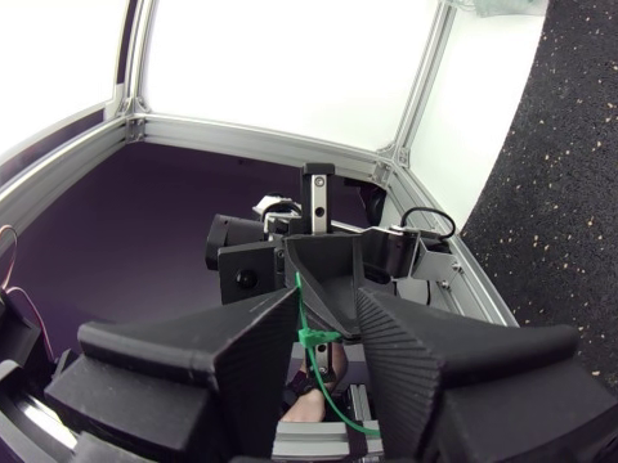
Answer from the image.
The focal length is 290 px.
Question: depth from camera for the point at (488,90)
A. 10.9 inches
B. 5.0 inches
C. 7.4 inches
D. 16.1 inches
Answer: D

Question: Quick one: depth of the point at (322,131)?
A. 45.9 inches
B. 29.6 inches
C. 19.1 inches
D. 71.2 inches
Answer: B

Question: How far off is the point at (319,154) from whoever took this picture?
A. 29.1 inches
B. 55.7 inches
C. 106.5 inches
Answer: A

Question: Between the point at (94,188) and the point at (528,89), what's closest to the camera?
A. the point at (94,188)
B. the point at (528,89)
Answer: B

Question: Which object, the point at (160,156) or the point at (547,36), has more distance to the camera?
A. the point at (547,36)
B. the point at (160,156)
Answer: B

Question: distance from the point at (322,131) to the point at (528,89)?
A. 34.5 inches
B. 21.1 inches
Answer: B

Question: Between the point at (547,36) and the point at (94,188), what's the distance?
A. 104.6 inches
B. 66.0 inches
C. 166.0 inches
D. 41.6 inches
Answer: A

